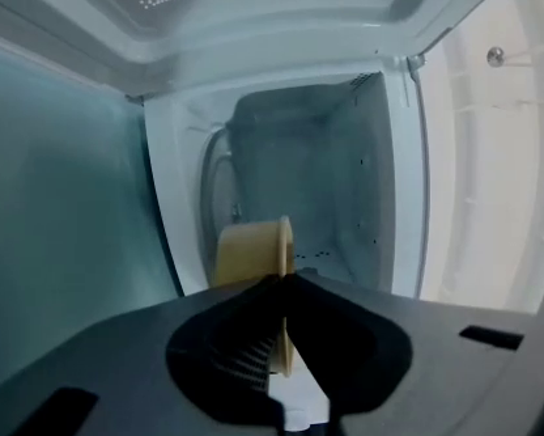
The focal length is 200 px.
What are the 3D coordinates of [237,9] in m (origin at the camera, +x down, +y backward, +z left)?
(-0.108, -0.068, 0.020)

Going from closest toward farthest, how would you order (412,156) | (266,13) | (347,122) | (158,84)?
(266,13) → (158,84) → (412,156) → (347,122)

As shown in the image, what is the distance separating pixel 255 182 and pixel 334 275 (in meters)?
0.237

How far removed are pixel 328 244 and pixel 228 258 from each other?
1.121 feet

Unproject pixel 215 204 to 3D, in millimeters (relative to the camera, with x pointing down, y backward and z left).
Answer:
(-14, -222, 65)

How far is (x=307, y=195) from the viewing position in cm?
40.7

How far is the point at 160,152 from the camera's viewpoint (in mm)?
150

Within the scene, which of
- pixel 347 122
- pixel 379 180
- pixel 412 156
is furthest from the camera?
pixel 347 122

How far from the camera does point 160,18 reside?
0.210 feet

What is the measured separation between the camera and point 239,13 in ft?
0.233

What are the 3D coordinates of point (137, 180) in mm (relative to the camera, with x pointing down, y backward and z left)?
(-31, -162, 125)

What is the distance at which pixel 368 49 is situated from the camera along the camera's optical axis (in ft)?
0.311

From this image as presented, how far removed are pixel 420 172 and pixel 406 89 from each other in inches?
2.80

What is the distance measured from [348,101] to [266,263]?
211mm

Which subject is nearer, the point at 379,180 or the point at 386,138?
the point at 386,138

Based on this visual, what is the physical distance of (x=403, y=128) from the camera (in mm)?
131

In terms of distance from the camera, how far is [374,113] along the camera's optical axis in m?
0.149

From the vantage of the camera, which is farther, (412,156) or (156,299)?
(156,299)

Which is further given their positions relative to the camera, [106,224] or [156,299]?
[156,299]

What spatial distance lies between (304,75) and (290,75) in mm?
10

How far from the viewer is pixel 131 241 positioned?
153mm

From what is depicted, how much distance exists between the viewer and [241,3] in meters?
0.064

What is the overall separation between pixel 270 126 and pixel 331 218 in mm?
231
